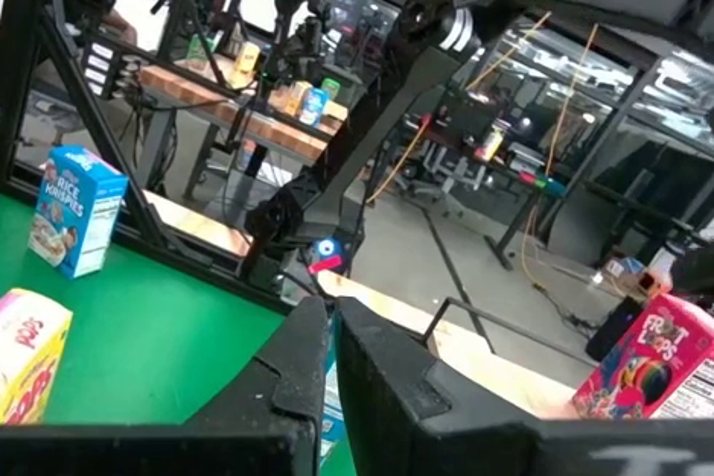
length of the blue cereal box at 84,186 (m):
0.128
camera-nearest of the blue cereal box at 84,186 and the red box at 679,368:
red box
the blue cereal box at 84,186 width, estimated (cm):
8.1
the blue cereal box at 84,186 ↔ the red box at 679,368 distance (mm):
521
